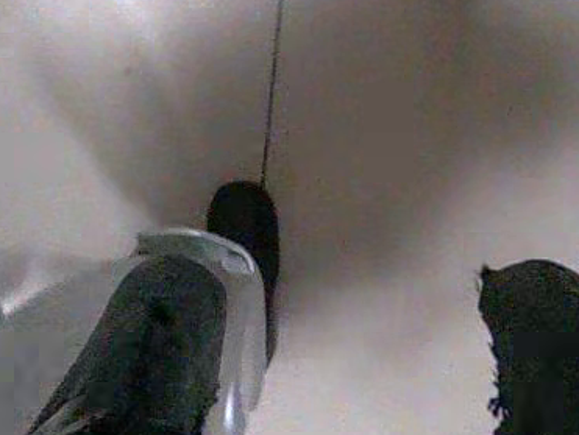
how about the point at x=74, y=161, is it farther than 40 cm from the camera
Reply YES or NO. YES
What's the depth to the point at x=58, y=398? 6.8 cm
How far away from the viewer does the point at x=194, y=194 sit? 58.5 cm
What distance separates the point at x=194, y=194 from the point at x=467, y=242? 25.7 cm
